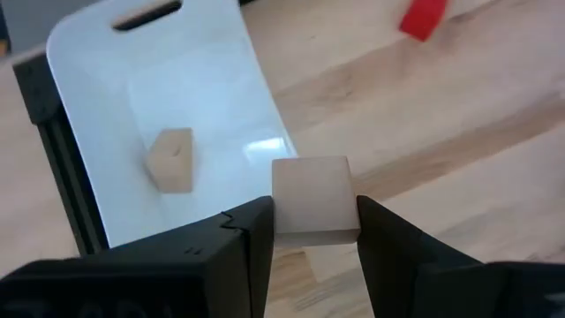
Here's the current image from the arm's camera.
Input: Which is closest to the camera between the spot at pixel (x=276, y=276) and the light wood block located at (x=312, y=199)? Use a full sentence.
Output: The spot at pixel (x=276, y=276) and the light wood block located at (x=312, y=199) differ in depth, and the closer of them is the light wood block located at (x=312, y=199).
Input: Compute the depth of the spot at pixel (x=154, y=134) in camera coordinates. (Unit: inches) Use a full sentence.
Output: Looking through the camera, the spot at pixel (x=154, y=134) is about 11 in away.
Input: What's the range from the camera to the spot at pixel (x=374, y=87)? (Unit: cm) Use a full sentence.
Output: The distance from the camera to the spot at pixel (x=374, y=87) is 27 cm.
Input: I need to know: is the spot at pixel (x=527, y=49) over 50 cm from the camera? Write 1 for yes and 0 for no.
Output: 0
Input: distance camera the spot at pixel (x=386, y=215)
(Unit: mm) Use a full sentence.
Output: The distance from the camera to the spot at pixel (x=386, y=215) is 86 mm.
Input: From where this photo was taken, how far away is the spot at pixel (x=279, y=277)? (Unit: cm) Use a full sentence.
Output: From where the picture was taken, the spot at pixel (x=279, y=277) is about 25 cm away.
